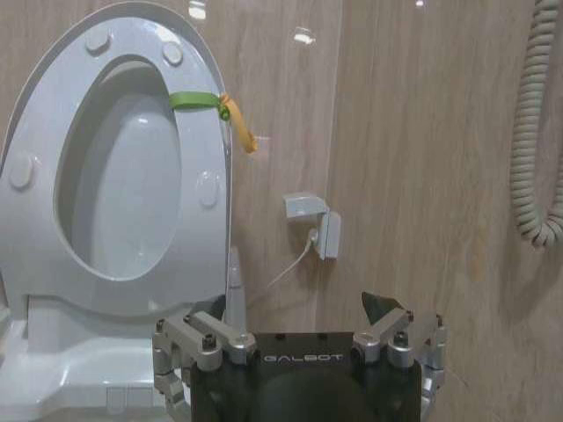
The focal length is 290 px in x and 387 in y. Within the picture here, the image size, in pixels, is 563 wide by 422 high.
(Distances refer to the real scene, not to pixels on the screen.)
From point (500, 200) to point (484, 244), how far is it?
44mm

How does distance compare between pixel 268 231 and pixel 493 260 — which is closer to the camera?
pixel 493 260

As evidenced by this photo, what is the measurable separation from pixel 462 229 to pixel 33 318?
695mm

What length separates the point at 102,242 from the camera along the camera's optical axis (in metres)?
0.54

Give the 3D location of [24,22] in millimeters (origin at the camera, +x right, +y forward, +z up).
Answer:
(-679, 739, 377)

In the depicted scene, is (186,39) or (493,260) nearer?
(493,260)

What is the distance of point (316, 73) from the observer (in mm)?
873

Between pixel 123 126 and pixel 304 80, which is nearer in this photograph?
pixel 123 126

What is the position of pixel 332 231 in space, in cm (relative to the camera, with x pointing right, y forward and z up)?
(13.2, 77.8, -3.4)

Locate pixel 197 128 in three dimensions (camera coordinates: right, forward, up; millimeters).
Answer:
(-153, 504, 115)

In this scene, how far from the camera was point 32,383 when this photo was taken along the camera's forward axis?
46.7 centimetres

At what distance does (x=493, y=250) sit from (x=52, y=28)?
1040 mm

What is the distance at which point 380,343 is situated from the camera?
0.13m

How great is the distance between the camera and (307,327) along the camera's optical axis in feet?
2.99

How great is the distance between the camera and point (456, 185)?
399 millimetres

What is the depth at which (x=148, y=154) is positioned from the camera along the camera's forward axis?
0.56 m

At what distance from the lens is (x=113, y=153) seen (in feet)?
1.79

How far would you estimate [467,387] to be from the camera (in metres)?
0.36

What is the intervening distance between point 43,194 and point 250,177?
0.51 m

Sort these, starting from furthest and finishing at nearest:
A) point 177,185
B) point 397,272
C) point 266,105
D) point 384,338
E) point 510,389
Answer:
1. point 266,105
2. point 177,185
3. point 397,272
4. point 510,389
5. point 384,338

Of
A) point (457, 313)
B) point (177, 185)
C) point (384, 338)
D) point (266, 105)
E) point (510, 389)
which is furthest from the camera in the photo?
point (266, 105)

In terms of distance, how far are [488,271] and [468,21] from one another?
0.862 ft

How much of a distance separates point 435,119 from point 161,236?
51.9cm
